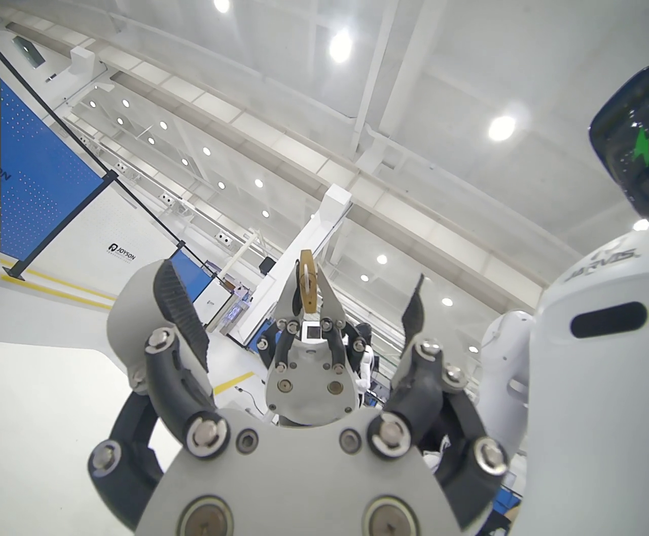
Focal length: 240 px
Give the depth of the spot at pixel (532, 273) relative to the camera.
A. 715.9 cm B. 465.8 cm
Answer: B
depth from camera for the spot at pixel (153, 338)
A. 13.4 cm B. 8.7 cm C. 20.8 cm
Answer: B
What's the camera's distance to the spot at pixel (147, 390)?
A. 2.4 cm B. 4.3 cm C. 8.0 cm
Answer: C
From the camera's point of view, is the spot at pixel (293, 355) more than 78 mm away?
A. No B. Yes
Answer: B
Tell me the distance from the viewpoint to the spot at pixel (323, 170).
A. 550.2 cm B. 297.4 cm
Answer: A
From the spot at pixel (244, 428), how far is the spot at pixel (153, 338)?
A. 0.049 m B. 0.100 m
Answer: A
